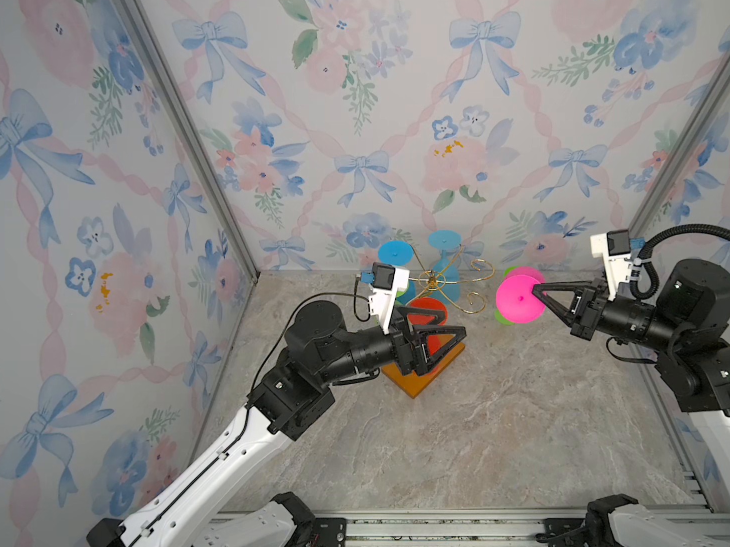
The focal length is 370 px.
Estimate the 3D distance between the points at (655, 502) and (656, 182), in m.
0.791
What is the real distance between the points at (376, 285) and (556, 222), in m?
0.827
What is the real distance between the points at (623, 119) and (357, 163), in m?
0.656
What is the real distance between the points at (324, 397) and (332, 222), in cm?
76.4
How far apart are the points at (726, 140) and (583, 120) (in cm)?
30.0
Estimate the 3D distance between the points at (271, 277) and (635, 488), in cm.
114.8
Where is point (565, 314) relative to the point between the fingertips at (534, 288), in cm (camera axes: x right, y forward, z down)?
3.5, -2.7, 4.0
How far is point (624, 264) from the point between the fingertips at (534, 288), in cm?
12.3
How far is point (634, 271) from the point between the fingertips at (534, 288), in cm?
13.3
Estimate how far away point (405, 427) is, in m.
0.909
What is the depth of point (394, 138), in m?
0.933
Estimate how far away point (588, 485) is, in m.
0.826
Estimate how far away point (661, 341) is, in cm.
47.9
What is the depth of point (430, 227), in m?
1.136
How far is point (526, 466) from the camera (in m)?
0.856
